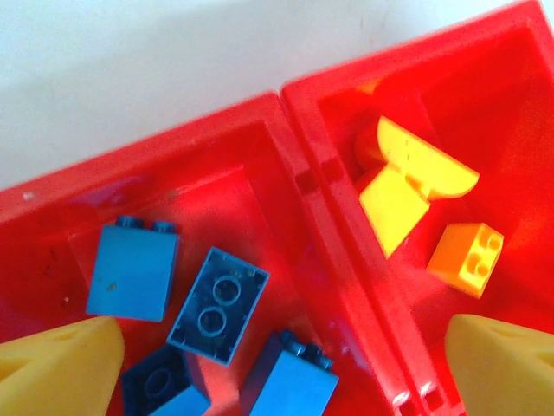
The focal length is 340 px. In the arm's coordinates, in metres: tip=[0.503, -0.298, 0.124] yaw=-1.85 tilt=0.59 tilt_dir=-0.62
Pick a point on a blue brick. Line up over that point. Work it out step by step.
Blue brick: pixel (164, 385)
Where the gripper would land: (250, 294)
Offset right in the image ≈ -0.040 m
Offset up in the image ≈ -0.036 m
Image right, in the arm's axes = (cos(yaw), sin(yaw)) = (cos(-1.85), sin(-1.85)) = (-0.276, -0.961)
Image up, in the arm's axes = (-sin(yaw), cos(yaw)) = (0.961, -0.276)
Move = offset right * image right + offset up * image up = -0.040 * (-0.276, -0.961) + (-0.036) * (0.961, -0.276) = (-0.024, 0.048) m
New position = tip + move = (0.503, -0.298) + (-0.024, 0.048) = (0.479, -0.250) m
Length of the move = sqrt((-0.024)^2 + 0.048^2) = 0.054 m
Lined up before moving (within 0.02 m)? 0.054 >= 0.02, so no
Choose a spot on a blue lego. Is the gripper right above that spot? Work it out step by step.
Blue lego: pixel (209, 328)
Where the gripper would land: (250, 294)
Offset right in the image ≈ -0.020 m
Offset up in the image ≈ -0.014 m
Image right, in the arm's axes = (cos(yaw), sin(yaw)) = (cos(-1.85), sin(-1.85)) = (-0.276, -0.961)
Image up, in the arm's axes = (-sin(yaw), cos(yaw)) = (0.961, -0.276)
Move = offset right * image right + offset up * image up = -0.020 * (-0.276, -0.961) + (-0.014) * (0.961, -0.276) = (-0.008, 0.023) m
New position = tip + move = (0.503, -0.298) + (-0.008, 0.023) = (0.495, -0.275) m
Length of the move = sqrt((-0.008)^2 + 0.023^2) = 0.024 m
Lined up (within 0.02 m)? 0.024 >= 0.02, so no
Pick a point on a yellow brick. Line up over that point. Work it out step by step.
Yellow brick: pixel (466, 253)
Where the gripper would land: (250, 294)
Offset right in the image ≈ 0.114 m
Offset up in the image ≈ 0.018 m
Image right, in the arm's axes = (cos(yaw), sin(yaw)) = (cos(-1.85), sin(-1.85)) = (-0.276, -0.961)
Image up, in the arm's axes = (-sin(yaw), cos(yaw)) = (0.961, -0.276)
Move = offset right * image right + offset up * image up = 0.114 * (-0.276, -0.961) + 0.018 * (0.961, -0.276) = (-0.014, -0.115) m
New position = tip + move = (0.503, -0.298) + (-0.014, -0.115) = (0.489, -0.413) m
Length of the move = sqrt((-0.014)^2 + (-0.115)^2) = 0.116 m
Lined up before moving (within 0.02 m)? 0.116 >= 0.02, so no
